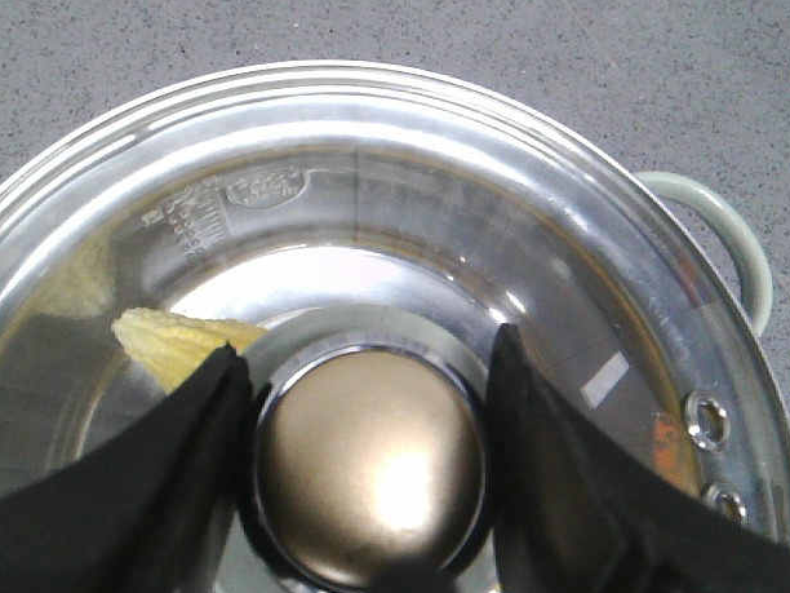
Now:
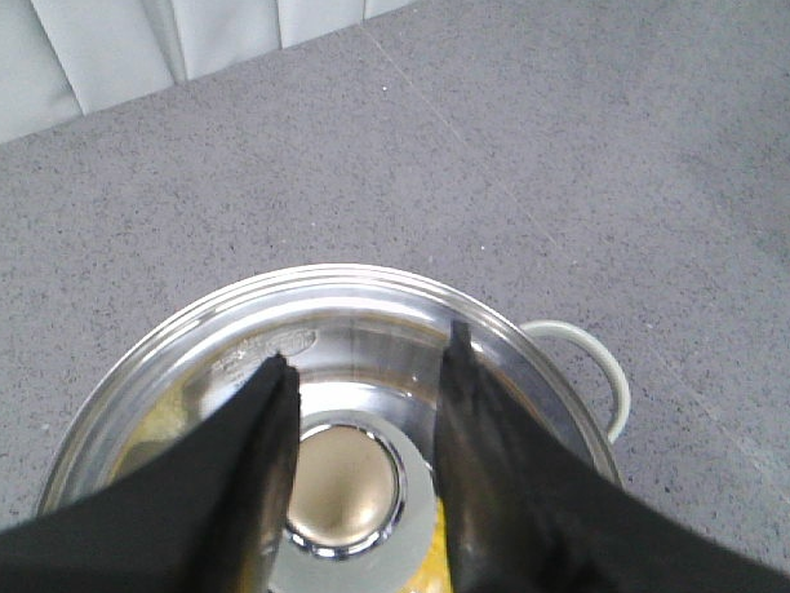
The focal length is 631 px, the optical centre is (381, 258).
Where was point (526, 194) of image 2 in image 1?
[583, 1]
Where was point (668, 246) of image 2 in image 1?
[759, 82]
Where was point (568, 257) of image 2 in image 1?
[633, 91]
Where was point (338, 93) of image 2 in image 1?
out of view
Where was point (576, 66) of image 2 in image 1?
out of view
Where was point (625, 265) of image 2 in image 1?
[704, 105]
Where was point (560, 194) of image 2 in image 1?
[629, 4]
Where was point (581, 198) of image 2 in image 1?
[655, 11]
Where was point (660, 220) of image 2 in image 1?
[752, 47]
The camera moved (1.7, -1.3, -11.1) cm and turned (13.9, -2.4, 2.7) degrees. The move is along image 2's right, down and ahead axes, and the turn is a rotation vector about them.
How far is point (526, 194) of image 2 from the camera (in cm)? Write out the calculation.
In image 1: (583, 1)
Lens distortion: small
With the camera's turn undone = (583, 1) rotated by (-13.9, 2.4, -2.7) degrees = (590, 155)
Shift in x = 590 - 526 = 64 px
Pixels from centre = 590 - 381 = 209 px
Depth = (focal length * move right - pixels from centre * move ahead) / shift = (631 * 1.7 - 209 * (-11.1)) / 64 = (1072.7 - (-2319.9)) / 64 = 3392.6 / 64 = 53.0 cm
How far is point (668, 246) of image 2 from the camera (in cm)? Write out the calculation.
In image 1: (759, 82)
Lens distortion: small
With the camera's turn undone = (759, 82) rotated by (-13.9, 2.4, -2.7) degrees = (775, 219)
Shift in x = 775 - 668 = 107 px
Pixels from centre = 775 - 381 = 394 px
Depth = (focal length * move right - pixels from centre * move ahead) / shift = (631 * 1.7 - 394 * (-11.1)) / 107 = (1072.7 - (-4373.4)) / 107 = 5446.1 / 107 = 50.9 cm
